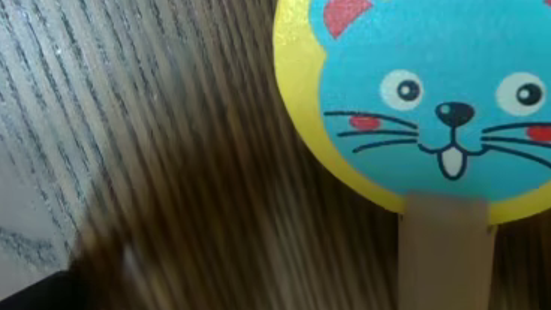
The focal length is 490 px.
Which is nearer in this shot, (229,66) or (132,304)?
(229,66)

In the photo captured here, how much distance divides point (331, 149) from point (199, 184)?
1.18 inches

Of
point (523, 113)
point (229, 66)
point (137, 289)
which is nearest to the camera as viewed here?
point (523, 113)

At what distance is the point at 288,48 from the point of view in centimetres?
7.0

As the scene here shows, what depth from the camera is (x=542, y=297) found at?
0.311 feet

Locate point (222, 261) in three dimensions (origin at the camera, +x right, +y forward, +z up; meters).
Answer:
(-0.010, 0.099, -0.021)

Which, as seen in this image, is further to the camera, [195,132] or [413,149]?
[195,132]

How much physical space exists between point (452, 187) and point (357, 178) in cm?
1.5

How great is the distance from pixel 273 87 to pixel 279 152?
0.040 ft

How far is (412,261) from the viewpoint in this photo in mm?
79

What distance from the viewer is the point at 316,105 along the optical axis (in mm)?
72

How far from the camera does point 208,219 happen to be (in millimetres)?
96

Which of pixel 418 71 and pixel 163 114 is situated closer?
pixel 418 71

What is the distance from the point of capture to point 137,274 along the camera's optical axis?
0.336 ft

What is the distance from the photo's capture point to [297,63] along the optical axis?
7.0 centimetres

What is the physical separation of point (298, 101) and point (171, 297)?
0.05 m

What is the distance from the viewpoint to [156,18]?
8.2 centimetres

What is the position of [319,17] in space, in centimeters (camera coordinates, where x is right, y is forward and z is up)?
(0.6, 6.6, 1.9)

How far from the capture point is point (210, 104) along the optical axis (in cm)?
8.7

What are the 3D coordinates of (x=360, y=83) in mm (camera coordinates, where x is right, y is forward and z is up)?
(12, 68, 10)

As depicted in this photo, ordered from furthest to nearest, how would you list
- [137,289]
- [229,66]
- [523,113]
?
[137,289], [229,66], [523,113]

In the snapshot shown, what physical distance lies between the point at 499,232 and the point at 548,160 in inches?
1.25

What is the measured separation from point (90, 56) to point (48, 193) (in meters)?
0.03
